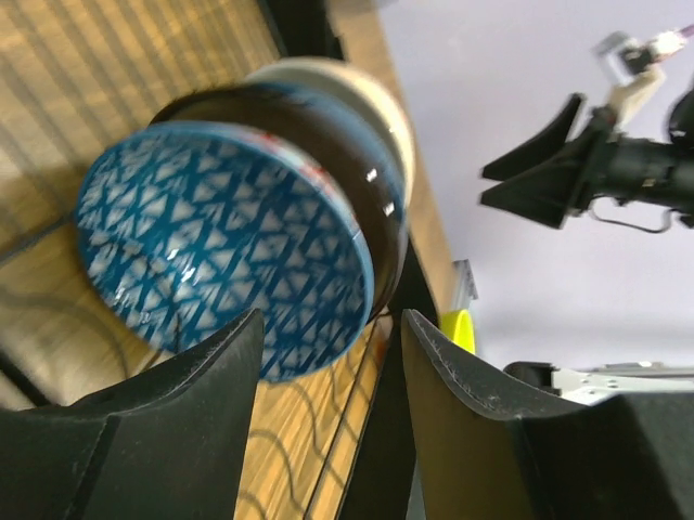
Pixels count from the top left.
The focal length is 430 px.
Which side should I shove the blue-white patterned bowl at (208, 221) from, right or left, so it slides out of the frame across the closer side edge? right
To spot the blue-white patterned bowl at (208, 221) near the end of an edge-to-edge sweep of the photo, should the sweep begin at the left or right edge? right
